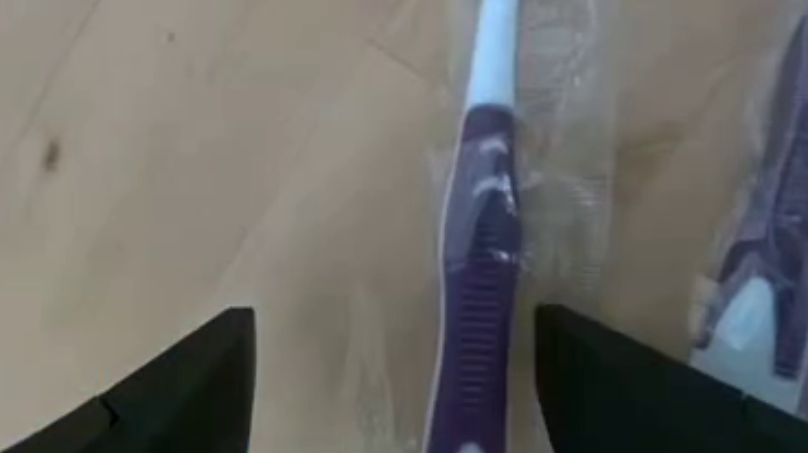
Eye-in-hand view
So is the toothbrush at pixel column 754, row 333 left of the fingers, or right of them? Right.
